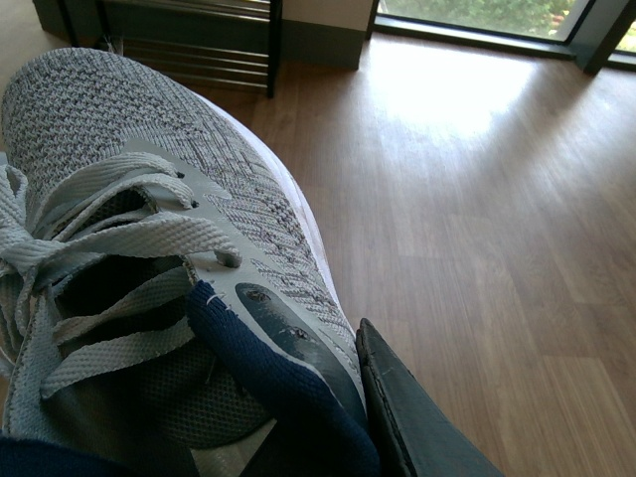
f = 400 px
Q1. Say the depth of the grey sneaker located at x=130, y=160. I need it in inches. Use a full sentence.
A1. Along the camera's viewing axis, the grey sneaker located at x=130, y=160 is 4 inches out.

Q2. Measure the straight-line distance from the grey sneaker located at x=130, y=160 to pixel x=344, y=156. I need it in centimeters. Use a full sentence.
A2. From the grey sneaker located at x=130, y=160 to pixel x=344, y=156 it is 85 centimeters.

